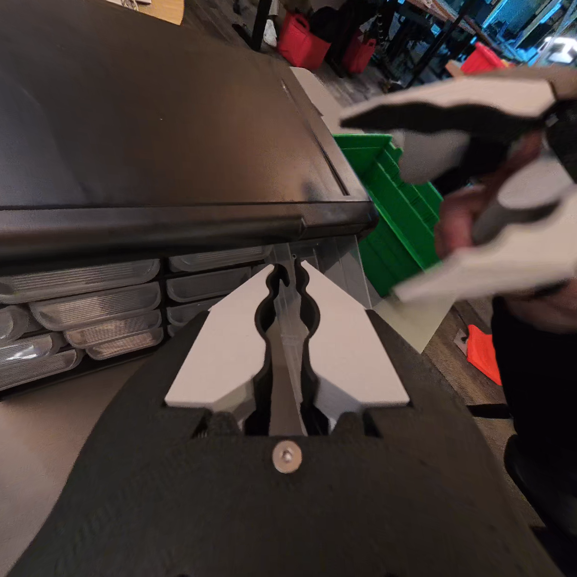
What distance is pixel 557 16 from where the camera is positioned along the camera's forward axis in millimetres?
3936

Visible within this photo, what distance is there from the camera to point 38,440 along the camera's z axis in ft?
0.656

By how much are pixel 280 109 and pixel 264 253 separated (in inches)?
3.88

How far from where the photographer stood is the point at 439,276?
93 mm

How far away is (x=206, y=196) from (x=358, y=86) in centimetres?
360.7

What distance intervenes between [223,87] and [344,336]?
0.159m

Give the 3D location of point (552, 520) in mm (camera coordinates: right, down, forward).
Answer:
(304, 268, 280)

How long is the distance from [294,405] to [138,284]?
244 mm

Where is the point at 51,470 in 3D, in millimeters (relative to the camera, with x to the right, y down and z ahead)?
(-192, 147, 196)

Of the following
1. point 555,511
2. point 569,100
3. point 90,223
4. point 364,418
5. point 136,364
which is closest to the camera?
point 364,418

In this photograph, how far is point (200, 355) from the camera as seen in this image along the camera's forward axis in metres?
0.076

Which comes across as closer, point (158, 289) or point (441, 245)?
point (158, 289)

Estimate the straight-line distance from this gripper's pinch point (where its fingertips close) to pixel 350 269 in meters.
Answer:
0.048

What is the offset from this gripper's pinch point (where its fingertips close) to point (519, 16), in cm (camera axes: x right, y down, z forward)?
(388.9, -455.1, 392.0)

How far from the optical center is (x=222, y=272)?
16.0 centimetres

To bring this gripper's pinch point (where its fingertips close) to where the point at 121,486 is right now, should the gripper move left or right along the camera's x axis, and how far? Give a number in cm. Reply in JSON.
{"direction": "left", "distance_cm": 3.1}

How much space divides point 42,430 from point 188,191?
0.821 ft

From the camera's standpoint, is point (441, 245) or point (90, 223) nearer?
point (90, 223)

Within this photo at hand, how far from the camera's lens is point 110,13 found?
130 mm

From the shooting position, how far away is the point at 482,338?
159.7 centimetres

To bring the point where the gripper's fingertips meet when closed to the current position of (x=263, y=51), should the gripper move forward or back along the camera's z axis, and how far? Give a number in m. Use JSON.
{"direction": "forward", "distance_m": 1.982}

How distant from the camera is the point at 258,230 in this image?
0.372 feet

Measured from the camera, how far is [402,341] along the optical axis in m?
0.081

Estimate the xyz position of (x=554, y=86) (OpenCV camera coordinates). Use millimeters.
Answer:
(133, -101, 122)

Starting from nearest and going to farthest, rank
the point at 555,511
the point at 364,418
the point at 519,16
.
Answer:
the point at 364,418, the point at 555,511, the point at 519,16

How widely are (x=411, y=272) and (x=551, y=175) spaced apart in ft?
0.859

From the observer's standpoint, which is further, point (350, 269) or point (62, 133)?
point (350, 269)
